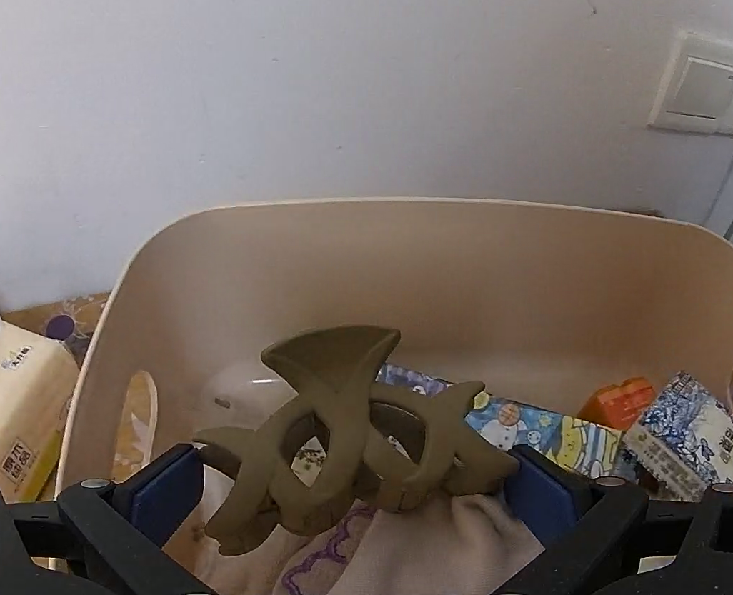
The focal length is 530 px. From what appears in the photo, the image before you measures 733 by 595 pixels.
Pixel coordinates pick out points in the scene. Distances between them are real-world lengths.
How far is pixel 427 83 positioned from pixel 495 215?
11.5 cm

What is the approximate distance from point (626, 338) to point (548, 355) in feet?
0.147

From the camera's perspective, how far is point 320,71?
0.890 ft

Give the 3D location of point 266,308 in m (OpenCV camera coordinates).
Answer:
(-0.046, 0.005, 0.244)

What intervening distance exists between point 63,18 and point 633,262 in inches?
12.02

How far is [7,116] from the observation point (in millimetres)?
234

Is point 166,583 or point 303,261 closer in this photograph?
point 166,583

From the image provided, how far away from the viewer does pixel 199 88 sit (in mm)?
261

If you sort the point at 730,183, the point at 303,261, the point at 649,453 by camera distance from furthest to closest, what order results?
the point at 730,183 > the point at 303,261 > the point at 649,453

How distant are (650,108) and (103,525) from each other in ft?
1.307

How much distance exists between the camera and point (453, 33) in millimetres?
268

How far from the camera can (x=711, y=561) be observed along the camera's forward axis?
6.0 cm

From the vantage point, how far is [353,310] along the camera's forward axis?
0.250 m

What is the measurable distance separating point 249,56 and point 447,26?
10.8 cm

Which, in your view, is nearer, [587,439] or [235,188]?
[587,439]

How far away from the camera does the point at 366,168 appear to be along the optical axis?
0.325 m

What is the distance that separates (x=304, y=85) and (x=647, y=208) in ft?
0.999

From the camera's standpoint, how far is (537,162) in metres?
0.349

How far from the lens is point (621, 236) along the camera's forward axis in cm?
22.6

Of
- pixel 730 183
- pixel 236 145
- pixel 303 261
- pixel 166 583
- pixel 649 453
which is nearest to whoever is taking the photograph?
pixel 166 583

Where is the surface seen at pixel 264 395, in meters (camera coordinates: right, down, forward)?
(-0.051, 0.049, 0.260)

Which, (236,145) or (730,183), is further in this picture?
(730,183)

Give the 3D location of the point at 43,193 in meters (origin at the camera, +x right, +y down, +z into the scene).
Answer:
(-0.196, -0.066, 0.276)
